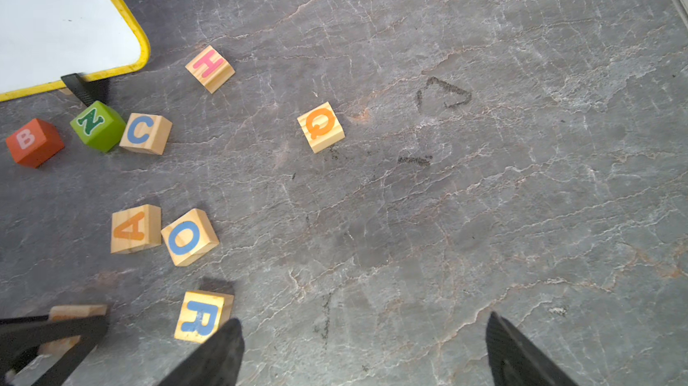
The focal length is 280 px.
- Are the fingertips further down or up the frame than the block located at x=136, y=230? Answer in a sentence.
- The fingertips are further down in the frame.
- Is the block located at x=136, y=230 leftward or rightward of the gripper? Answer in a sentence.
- With respect to the fingers, the block located at x=136, y=230 is located on the left.
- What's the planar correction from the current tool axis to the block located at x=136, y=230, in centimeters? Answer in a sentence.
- The sideways and vertical offset from the gripper's axis to the block located at x=136, y=230 is 17.9 centimeters to the left and 4.1 centimeters down.
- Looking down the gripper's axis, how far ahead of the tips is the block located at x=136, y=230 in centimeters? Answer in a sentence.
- The gripper's remaining advance to be level with the block located at x=136, y=230 is 11.2 centimeters.
